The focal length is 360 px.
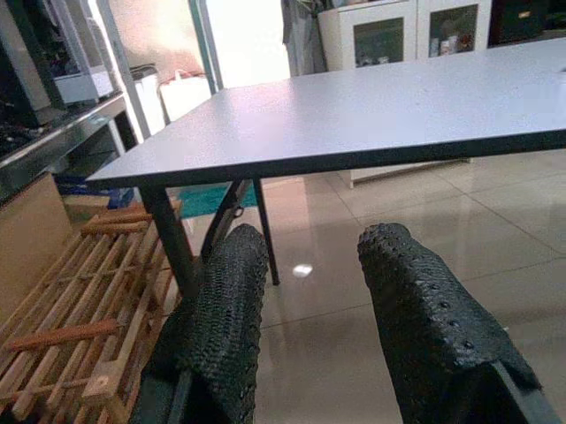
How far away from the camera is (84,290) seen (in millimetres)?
680

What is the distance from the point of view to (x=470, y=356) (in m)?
0.06

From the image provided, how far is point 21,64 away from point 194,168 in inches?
28.73

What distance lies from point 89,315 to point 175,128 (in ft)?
1.19

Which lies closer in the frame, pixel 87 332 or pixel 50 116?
pixel 87 332

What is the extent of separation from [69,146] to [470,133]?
97.4 cm

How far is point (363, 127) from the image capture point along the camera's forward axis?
0.46 meters

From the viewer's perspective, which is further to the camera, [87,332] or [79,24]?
[79,24]

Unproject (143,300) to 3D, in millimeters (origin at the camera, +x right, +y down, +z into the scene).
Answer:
(-246, 155, 618)

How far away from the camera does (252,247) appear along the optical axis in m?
0.09

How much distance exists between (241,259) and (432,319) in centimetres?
4.1

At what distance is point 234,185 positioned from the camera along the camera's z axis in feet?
2.04

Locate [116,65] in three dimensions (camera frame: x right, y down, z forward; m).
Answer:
(-0.783, -0.672, 1.645)

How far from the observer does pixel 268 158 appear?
41.6cm

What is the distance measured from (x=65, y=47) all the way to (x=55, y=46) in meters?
0.04

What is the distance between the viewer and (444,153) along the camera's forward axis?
0.38 metres

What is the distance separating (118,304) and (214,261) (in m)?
0.63

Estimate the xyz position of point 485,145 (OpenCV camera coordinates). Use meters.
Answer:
(0.209, -0.069, 0.374)

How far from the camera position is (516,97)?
48.4 cm

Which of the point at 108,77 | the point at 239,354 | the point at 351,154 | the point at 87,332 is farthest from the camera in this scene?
the point at 108,77

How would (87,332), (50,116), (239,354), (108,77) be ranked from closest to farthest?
(239,354)
(87,332)
(50,116)
(108,77)

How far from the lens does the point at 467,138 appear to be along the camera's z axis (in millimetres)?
374

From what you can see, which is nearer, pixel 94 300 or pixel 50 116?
pixel 94 300
